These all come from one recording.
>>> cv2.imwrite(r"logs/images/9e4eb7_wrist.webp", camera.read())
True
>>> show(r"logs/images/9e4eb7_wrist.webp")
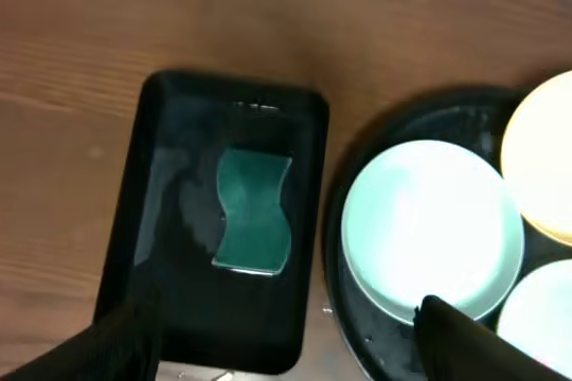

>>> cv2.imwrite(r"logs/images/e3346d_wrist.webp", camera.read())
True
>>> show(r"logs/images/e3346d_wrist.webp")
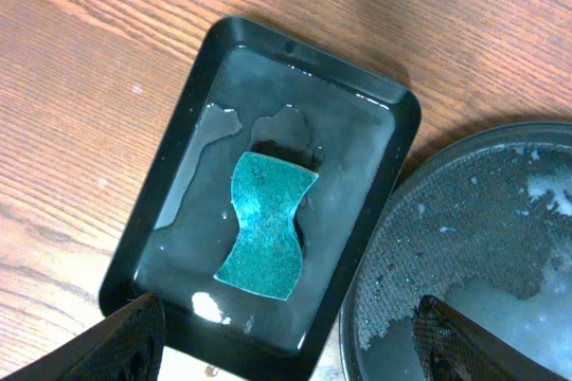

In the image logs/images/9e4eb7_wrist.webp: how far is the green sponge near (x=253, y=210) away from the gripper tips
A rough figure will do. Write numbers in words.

two hundred forty-three millimetres

